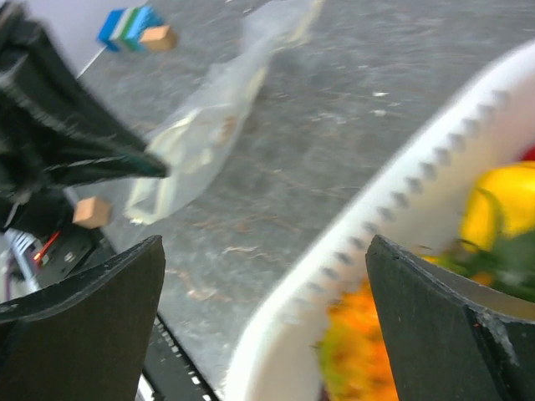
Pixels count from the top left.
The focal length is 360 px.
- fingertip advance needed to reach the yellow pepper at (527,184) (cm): 6.6
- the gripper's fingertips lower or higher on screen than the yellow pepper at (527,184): lower
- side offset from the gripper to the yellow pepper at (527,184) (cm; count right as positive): +16.0
